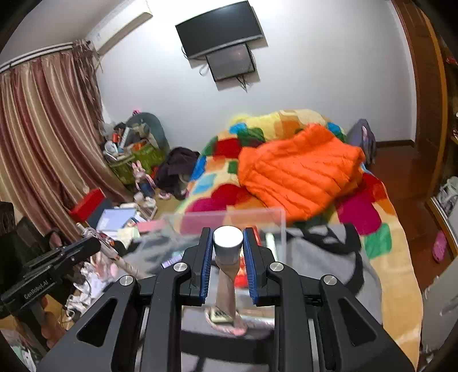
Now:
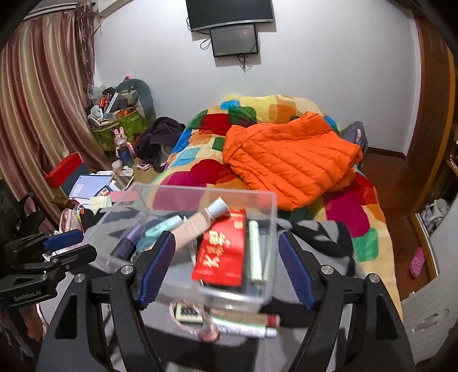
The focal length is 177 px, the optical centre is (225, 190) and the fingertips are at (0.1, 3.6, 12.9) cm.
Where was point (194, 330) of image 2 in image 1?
[226, 328]
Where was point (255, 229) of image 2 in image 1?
[272, 241]
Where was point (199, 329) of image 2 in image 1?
[230, 327]
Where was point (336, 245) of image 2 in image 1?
[343, 245]
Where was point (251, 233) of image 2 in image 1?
[268, 244]
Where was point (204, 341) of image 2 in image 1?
[235, 336]
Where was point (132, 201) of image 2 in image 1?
[160, 229]
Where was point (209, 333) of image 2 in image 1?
[239, 328]
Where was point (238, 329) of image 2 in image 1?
[262, 323]
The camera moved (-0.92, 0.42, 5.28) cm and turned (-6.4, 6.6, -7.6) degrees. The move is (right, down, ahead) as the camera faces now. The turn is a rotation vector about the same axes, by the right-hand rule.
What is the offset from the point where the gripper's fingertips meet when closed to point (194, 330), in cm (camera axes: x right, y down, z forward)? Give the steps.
In image 1: (226, 328)
Lens distortion: significant, but it mostly cancels in the depth
With the camera's turn undone = (226, 328) rotated by (6.4, -6.6, 7.6) degrees = (190, 298)
Shift in y = 298 - 330 = -32 px
Pixels from centre = 298 - 190 = 108 px
Depth = (focal length × move down - pixels from centre × move ahead) / shift = (177 × 0.42 - 108 × 5.28) / (-32) = (74.34 - 570.24) / (-32) = -495.9 / (-32) = 15.5 cm
Right of the camera ≈ -3.5 cm
Down from the camera ≈ 16.2 cm
Offset = (right, down, depth) - fingertips = (-3.5, 16.2, 15.5) - (0.1, 3.6, 12.9) = (-3.6, 12.6, 2.6) cm
Is that point where the fingertips would close? no
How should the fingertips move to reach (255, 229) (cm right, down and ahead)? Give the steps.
In image 1: (272, 241)
Lens distortion: too large to triangulate
Estimated depth ≈ 27.2 cm
Right of the camera ≈ 4.8 cm
Down from the camera ≈ 6.2 cm
Offset = (right, down, depth) - fingertips = (4.8, 6.2, 27.2) - (0.1, 3.6, 12.9) = (4.7, 2.6, 14.3) cm
Is that point where the fingertips would close? no
